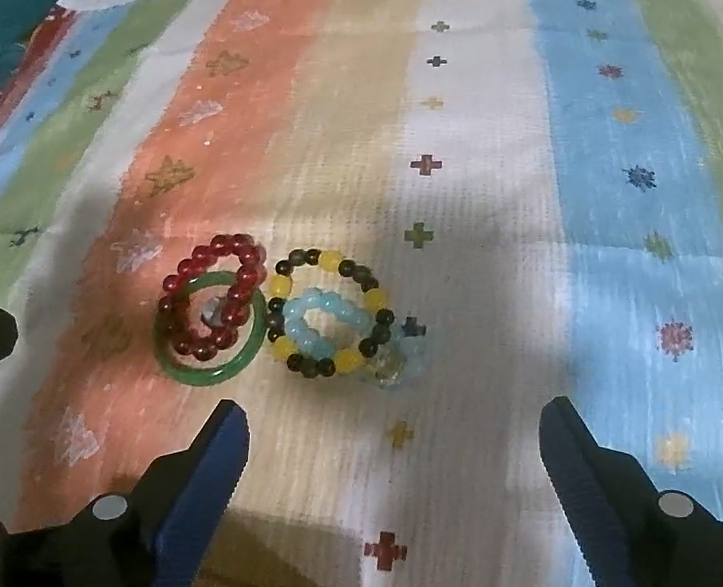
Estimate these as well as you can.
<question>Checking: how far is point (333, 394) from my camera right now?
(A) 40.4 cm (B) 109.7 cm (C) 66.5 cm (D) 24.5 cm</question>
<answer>D</answer>
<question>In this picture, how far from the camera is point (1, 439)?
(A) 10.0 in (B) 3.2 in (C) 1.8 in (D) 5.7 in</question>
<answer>A</answer>
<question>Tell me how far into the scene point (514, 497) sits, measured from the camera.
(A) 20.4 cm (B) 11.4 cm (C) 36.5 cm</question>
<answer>A</answer>
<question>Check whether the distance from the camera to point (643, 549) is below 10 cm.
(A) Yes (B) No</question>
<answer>A</answer>
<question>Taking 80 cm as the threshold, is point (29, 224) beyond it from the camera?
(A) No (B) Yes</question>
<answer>A</answer>
